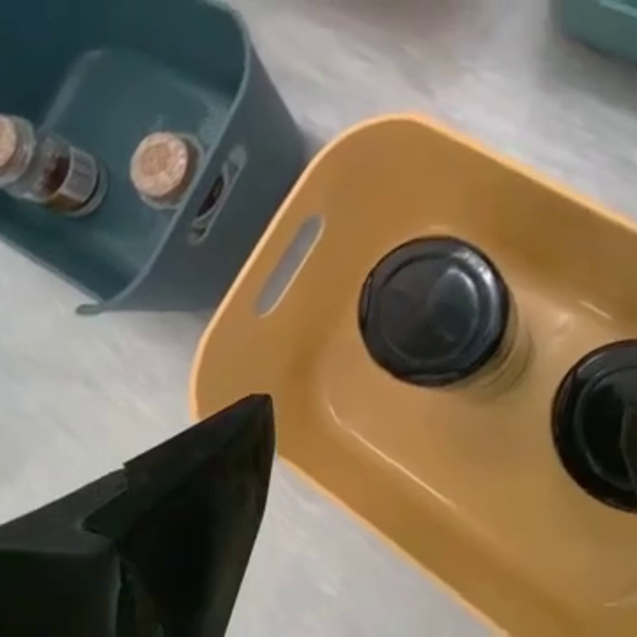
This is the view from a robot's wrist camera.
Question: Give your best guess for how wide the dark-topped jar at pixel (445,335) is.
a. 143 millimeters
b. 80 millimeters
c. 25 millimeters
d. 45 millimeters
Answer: d

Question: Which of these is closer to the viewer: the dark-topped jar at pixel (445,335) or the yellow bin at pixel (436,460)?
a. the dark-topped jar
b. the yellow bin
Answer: a

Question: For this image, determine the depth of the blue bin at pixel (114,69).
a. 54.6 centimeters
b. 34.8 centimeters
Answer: b

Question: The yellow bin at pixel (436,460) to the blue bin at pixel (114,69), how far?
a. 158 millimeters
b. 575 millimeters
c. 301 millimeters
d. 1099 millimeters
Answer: c

